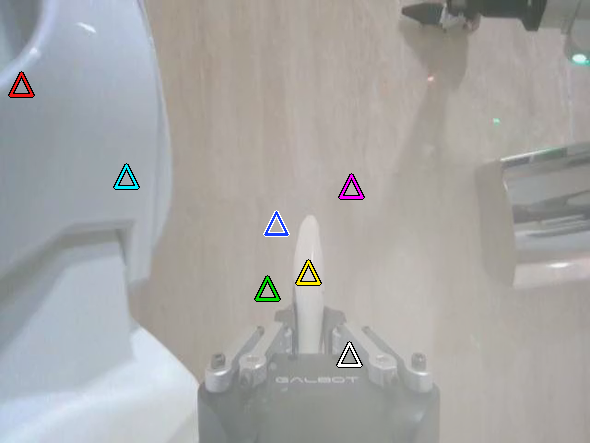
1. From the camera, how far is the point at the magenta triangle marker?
I'd say 51.2 cm.
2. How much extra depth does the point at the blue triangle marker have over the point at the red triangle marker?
By about 38.0 cm.
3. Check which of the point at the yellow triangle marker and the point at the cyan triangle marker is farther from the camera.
The point at the cyan triangle marker.
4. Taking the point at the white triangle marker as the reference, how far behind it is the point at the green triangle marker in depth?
Looks like 42.0 cm.
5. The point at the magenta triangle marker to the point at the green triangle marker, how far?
roughly 20.8 cm
